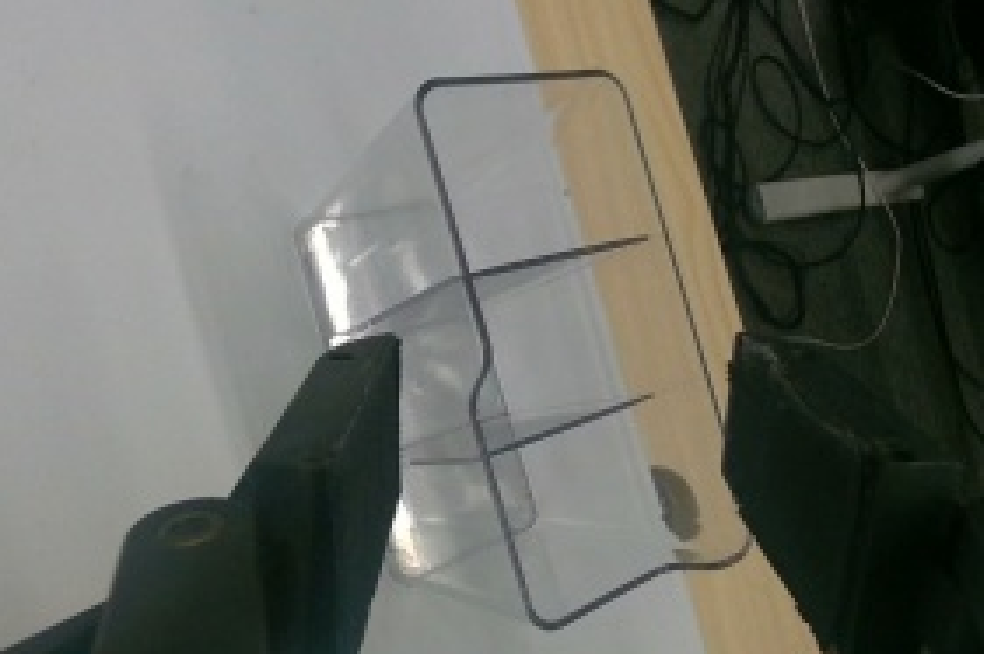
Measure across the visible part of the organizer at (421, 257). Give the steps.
Physical size ≈ 13.0 cm
Opposite edges: (438, 83), (591, 610)
Size in pixels = √((591 − 438)² + (610 − 83)²) = 549 px
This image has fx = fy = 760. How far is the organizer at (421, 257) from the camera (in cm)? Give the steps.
Depth = focal length × physical size ÷ size in pixels = 760 × 13.0 ÷ 549 = 18.0 cm
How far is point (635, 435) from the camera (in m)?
0.210
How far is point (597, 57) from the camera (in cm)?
35.7
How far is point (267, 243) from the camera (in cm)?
24.7
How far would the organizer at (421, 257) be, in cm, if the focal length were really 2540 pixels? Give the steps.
Depth = focal length × physical size ÷ size in pixels = 2540 × 13.0 ÷ 549 = 60.1 cm
